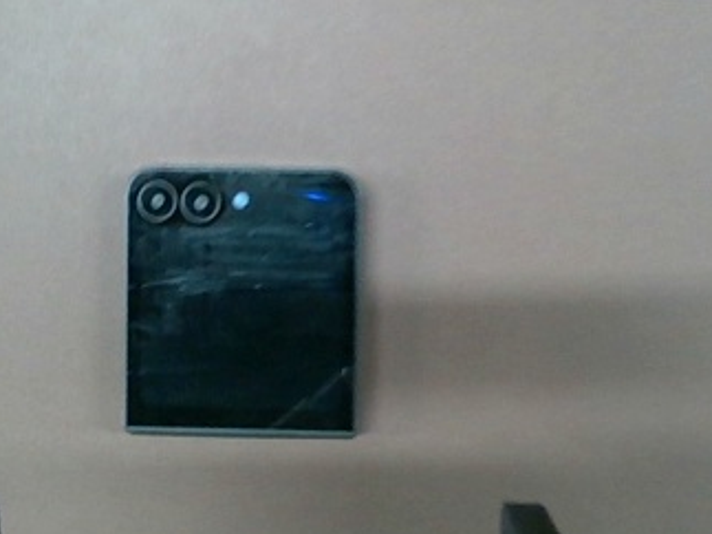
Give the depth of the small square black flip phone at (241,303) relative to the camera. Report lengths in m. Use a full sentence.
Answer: The small square black flip phone at (241,303) is at a depth of 0.265 meters.
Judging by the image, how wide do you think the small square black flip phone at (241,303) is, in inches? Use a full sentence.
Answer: Side to side, the width of the small square black flip phone at (241,303) is about 2.8 inches.
